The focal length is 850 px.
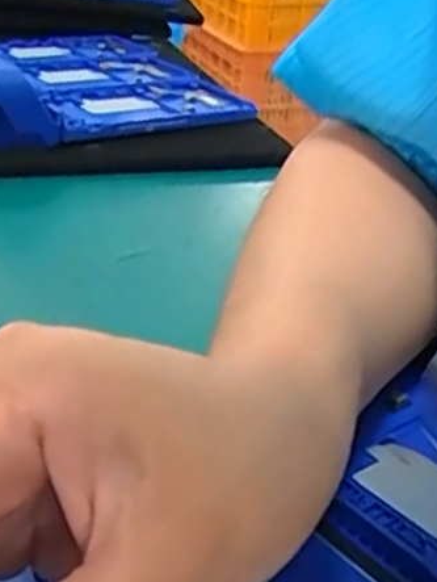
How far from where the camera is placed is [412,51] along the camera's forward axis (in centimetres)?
29.8

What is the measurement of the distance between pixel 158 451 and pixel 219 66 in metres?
2.264

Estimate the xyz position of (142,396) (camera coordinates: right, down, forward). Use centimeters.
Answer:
(-1.4, 1.9, 15.3)

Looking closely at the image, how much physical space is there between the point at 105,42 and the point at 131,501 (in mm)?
697

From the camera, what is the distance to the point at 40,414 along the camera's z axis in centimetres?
14.2

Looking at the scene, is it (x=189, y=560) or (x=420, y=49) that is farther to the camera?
(x=420, y=49)

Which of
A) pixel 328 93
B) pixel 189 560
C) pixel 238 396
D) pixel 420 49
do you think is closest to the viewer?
pixel 189 560

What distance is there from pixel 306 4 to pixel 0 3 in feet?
5.265

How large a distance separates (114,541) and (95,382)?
2.7 cm

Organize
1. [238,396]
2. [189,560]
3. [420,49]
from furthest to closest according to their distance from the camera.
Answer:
[420,49] > [238,396] > [189,560]

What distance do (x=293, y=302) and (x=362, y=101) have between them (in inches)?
4.42

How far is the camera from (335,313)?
0.225 m

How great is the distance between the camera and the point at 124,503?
0.147 metres

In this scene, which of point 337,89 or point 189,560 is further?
point 337,89

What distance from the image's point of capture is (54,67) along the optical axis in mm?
695

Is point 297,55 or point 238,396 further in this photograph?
point 297,55

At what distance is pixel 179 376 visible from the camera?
16.5 cm

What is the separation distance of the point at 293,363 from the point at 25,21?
66.7 cm

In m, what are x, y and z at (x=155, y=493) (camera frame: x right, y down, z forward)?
(-0.011, 0.035, 0.147)

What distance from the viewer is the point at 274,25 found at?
7.538 feet

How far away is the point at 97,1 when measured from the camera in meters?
0.836

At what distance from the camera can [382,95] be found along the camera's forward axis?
1.001 ft

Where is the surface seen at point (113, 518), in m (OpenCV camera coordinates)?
(-0.018, 0.040, 0.146)
